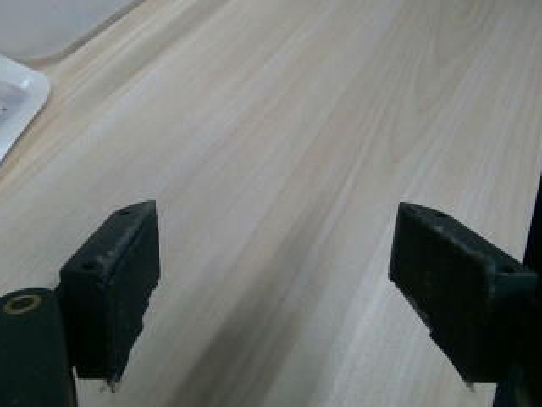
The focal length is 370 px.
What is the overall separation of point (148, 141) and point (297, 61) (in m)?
0.091

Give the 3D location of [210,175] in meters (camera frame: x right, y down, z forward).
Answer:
(-0.026, -0.012, 0.154)

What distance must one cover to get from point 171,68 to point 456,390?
0.180 m

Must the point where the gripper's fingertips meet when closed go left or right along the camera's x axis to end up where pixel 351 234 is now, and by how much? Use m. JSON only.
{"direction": "right", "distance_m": 0.032}

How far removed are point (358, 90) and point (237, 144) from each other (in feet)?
0.245

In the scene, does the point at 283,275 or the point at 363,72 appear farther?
the point at 363,72

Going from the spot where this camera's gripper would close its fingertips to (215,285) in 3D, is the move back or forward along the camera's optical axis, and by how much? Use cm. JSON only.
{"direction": "forward", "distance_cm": 2.1}

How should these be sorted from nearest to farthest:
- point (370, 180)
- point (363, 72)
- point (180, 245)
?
1. point (180, 245)
2. point (370, 180)
3. point (363, 72)

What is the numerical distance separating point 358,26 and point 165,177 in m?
0.149

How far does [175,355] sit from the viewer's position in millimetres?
122

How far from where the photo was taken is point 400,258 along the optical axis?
0.304 feet

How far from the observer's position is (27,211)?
13.0 centimetres

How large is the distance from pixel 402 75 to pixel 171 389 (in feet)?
0.623

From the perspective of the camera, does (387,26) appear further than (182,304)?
Yes

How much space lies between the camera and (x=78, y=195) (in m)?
0.137

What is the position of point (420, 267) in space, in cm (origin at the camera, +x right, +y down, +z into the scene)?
(3.4, 1.4, 8.5)

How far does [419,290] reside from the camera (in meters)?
0.086

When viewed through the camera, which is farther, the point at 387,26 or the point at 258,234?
the point at 387,26

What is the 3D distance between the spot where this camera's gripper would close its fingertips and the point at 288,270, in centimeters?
3.6

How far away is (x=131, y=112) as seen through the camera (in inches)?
6.24

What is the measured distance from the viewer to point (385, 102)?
0.640ft

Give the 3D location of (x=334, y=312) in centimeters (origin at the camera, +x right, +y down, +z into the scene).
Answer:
(2.4, 4.1, 14.1)

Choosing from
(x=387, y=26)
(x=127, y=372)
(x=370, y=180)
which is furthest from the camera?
(x=387, y=26)

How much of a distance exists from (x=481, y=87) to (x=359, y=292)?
0.150 m

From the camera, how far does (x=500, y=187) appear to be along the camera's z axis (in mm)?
187

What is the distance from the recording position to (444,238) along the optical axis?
3.06 inches

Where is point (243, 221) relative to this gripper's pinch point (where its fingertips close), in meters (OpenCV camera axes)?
(-0.013, 0.000, 0.035)
